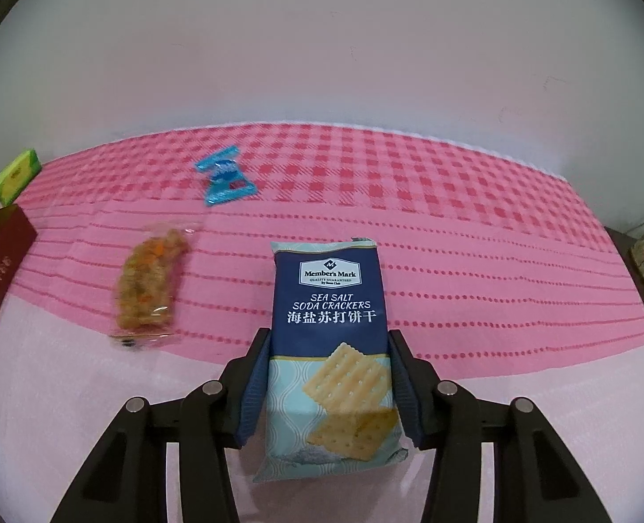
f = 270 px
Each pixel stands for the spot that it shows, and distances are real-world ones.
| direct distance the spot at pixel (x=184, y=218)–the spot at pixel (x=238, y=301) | 0.095 m |
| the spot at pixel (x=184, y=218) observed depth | 0.195 m |
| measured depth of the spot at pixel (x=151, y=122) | 0.313 m |
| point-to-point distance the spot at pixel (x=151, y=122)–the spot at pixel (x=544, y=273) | 0.512 m |
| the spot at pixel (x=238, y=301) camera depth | 0.149 m |
